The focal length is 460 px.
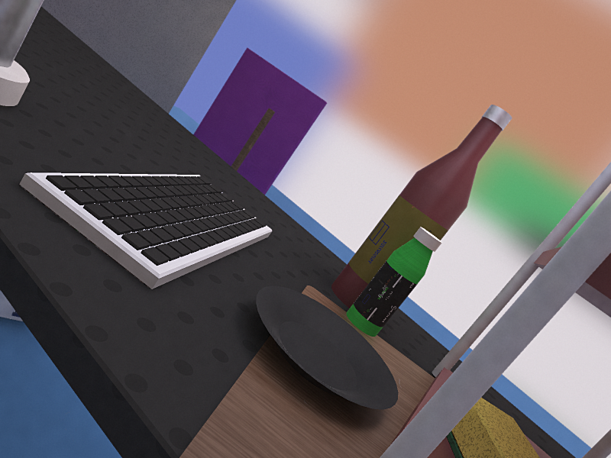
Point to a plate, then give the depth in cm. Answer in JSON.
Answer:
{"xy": [326, 348], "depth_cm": 41.9}

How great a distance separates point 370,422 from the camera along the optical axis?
36.1 centimetres

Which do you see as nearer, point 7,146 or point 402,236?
point 7,146

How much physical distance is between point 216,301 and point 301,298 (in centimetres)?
9.8

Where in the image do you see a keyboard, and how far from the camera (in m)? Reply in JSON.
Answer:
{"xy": [150, 219], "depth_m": 0.401}

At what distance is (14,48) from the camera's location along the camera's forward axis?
44.7 centimetres

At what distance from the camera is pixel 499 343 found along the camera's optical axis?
0.599 ft

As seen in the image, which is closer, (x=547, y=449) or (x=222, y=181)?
(x=547, y=449)

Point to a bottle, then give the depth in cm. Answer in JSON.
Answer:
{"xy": [392, 283], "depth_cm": 51.7}

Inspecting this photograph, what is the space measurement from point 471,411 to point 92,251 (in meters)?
0.32

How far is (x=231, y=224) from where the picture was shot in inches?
20.91

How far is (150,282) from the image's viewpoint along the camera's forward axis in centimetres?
33.3

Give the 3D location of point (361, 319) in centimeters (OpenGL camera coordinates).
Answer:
(6.4, -10.4, -52.9)

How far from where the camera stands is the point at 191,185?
0.57 m

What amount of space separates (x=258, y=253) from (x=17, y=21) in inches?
13.01

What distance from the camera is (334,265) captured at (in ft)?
2.37

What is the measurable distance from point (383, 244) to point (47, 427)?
1000mm

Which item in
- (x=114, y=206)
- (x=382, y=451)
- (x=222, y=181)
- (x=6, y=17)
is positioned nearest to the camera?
(x=382, y=451)

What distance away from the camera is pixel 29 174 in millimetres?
344

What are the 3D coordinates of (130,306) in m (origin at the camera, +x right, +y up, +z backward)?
(-0.115, -0.051, -0.303)
